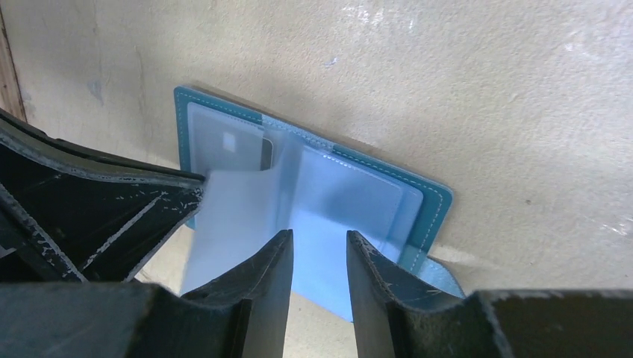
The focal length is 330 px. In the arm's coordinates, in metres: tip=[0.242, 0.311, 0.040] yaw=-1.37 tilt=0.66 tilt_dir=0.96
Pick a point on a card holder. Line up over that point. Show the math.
Card holder: pixel (293, 182)
Spot straight below the gripper: (340, 220)
Offset right in the picture: about -0.026 m
Offset up in the picture: about 0.018 m
Picture right, in the arm's axes = (cos(yaw), sin(yaw)) = (cos(-1.37), sin(-1.37)) = (0.199, -0.980)
Picture up, in the arm's axes = (-sin(yaw), cos(yaw)) = (0.980, 0.199)
Move = offset right * picture right + offset up * picture up = -0.026 * (0.199, -0.980) + 0.018 * (0.980, 0.199) = (0.012, 0.029) m
Goal = tip + move = (0.242, 0.311) + (0.012, 0.029) = (0.254, 0.340) m
Length of the move = sqrt(0.012^2 + 0.029^2) = 0.031 m
Lined up before moving (within 0.02 m)? 0.031 >= 0.02, so no
